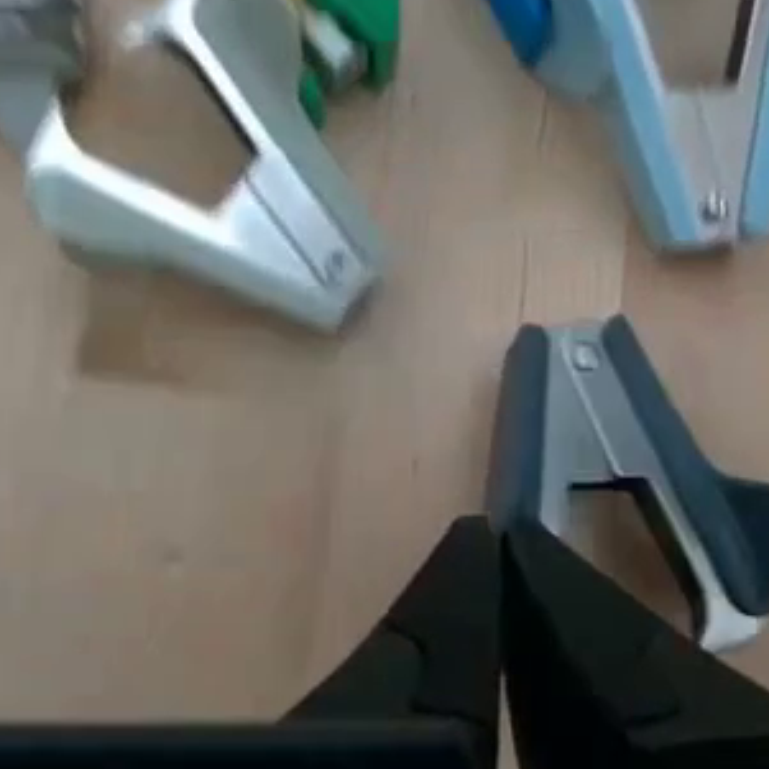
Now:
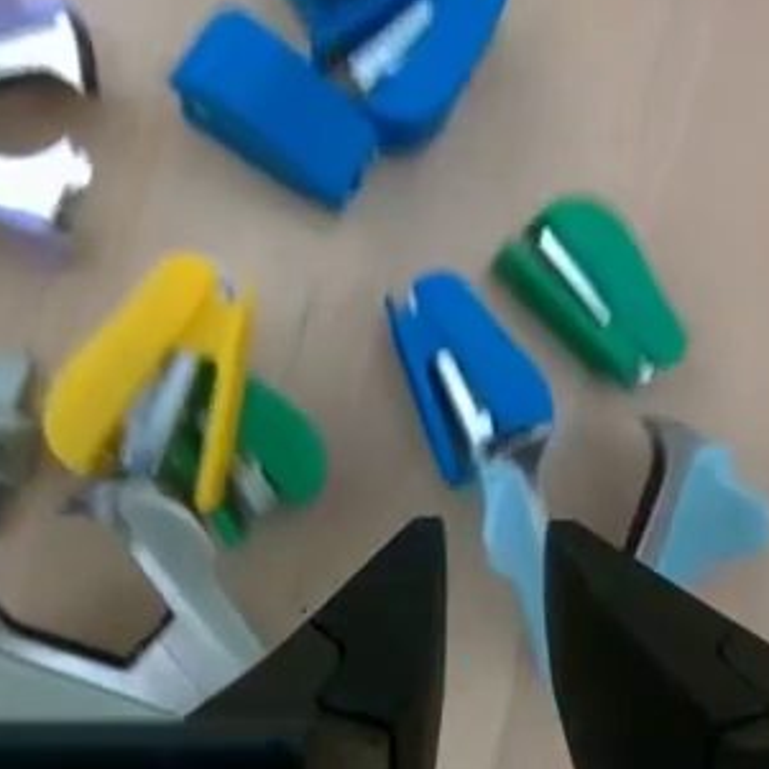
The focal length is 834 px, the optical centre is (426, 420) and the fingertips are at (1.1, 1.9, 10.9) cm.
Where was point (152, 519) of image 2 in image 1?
[226, 17]
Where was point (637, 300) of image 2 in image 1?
out of view
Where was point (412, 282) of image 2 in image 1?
out of view
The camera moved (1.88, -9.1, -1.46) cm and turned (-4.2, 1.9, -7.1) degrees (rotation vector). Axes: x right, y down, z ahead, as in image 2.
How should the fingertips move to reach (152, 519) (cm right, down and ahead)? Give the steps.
In image 1: (226, 17)
Lens distortion: small
Corrected for the turn = (226, 17) rotated by (4.2, -1.9, 7.1) degrees = (246, -90)
Shift in y = -90 - 519 = -609 px
Pixels from centre = -90 - 420 = -510 px
Depth = (focal length * move down - pixels from centre * move ahead) / shift = (834 * (-9.1) - (-510) * (-1.46)) / (-609) = (-7589.4 - 744.6) / (-609) = -8334 / (-609) = 13.7 cm
Right of the camera = (x - centre x) * depth / focal length = (152 - 426) * 13.7 / 834 = -4.5 cm
Down from the camera = (y - centre y) * depth / focal length = (519 - 420) * 13.7 / 834 = 1.6 cm
From the fingertips = (right, down, depth) - fingertips = (-4.5, 1.6, 13.7) - (1.1, 1.9, 10.9) = (-5.6, -0.3, 2.8) cm
Between the fingers? no
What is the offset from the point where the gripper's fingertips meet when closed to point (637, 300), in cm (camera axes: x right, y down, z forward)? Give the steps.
In image 1: out of view, so can't triangulate
Estimated depth: about 16.5 cm
Right of the camera = (x - centre x) * depth / focal length = (637 - 426) * 16.5 / 834 = 4.2 cm
Down from the camera = (y - centre y) * depth / focal length = (300 - 420) * 16.5 / 834 = -2.4 cm
From the fingertips = (right, down, depth) - fingertips = (4.2, -2.4, 16.5) - (1.1, 1.9, 10.9) = (3.1, -4.3, 5.6) cm
Between the fingers? no
